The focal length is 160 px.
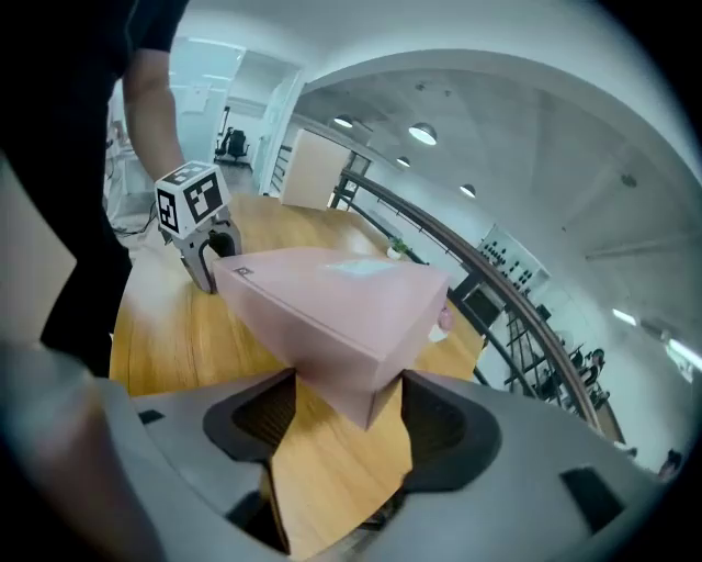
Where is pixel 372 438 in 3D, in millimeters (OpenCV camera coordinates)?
(34, 226, 196)

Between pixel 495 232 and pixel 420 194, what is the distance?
11.425 feet

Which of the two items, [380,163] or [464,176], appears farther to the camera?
[380,163]

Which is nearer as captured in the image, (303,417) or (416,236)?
(303,417)

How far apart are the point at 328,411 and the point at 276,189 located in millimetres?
3608

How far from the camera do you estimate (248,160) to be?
393.8cm

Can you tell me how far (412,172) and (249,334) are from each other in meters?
8.352

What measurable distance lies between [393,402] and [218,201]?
0.424 meters

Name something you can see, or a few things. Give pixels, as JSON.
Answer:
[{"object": "box", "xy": [329, 296]}]

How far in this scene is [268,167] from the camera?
2.337 metres

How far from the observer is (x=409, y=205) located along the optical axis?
89.4cm

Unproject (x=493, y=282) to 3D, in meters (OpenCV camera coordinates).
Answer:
(0.645, -0.022, 0.611)

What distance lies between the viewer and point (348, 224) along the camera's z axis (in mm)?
791

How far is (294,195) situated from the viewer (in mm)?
649

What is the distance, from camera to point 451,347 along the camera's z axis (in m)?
0.445

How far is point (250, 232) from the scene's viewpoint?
0.421 meters

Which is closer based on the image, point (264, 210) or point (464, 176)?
point (264, 210)

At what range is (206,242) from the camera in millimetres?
213
